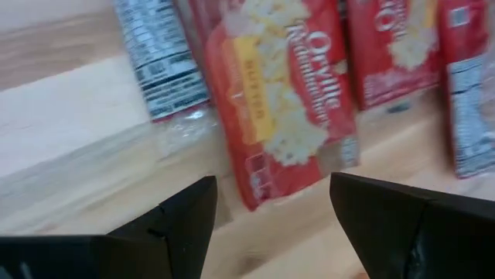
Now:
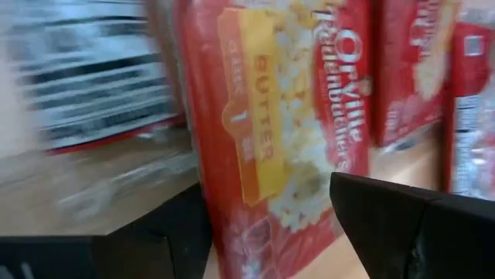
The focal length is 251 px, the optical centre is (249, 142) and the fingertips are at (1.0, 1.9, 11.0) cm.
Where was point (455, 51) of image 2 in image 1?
[441, 24]
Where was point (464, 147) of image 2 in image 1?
[461, 106]
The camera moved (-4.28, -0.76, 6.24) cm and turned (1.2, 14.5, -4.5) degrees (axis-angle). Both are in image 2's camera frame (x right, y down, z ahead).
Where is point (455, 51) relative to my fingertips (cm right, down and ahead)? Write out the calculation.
In image 1: (441, 24)
Lens distortion: small
Corrected for the turn = (441, 24) rotated by (-1.2, -14.5, 4.5) degrees = (361, 57)
Shift in x = 361 - 455 = -94 px
Pixels from centre = 361 - 249 = 112 px
Depth = (focal length × move right - pixels from centre × move ahead) / shift = (251 × (-4.28) - 112 × 6.24) / (-94) = (-1074.28 - 698.88) / (-94) = -1773.16 / (-94) = 18.9 cm
Right of the camera ≈ 15.7 cm
Down from the camera ≈ -6.9 cm
From the fingertips = (right, down, depth) - fingertips = (15.7, -6.9, 18.9) - (1.0, 1.9, 11.0) = (14.7, -8.8, 7.9) cm
Is that point where the fingertips would close? no
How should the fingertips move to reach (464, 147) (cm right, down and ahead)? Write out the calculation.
In image 1: (461, 106)
Lens distortion: small
Corrected for the turn = (461, 106) rotated by (-1.2, -14.5, 4.5) degrees = (371, 128)
Shift in x = 371 - 464 = -93 px
Pixels from centre = 371 - 249 = 122 px
Depth = (focal length × move right - pixels from centre × move ahead) / shift = (251 × (-4.28) - 122 × 6.24) / (-93) = (-1074.28 - 761.28) / (-93) = -1835.56 / (-93) = 19.7 cm
Right of the camera ≈ 17.1 cm
Down from the camera ≈ 0.4 cm
From the fingertips = (right, down, depth) - fingertips = (17.1, 0.4, 19.7) - (1.0, 1.9, 11.0) = (16.1, -1.5, 8.7) cm
Is that point where the fingertips would close? no
